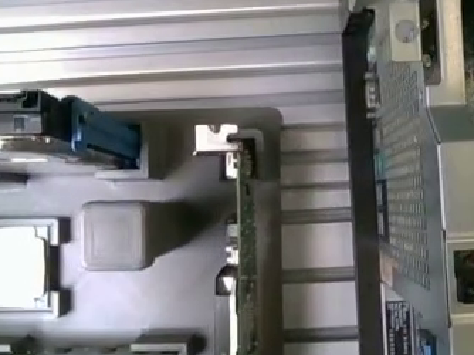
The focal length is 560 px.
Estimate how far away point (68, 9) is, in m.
0.39
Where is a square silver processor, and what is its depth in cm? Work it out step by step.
Position in the image: (14, 252)
Edge pixels: (18, 225), (18, 311)
Span in the image = 311 − 225 = 86 px
Real span ≈ 5.6 cm
Distance = focal length × real span ÷ span in the image = 560 × 5.6 ÷ 86 = 36.5 cm
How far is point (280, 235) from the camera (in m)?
0.38
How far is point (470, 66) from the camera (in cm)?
35.9
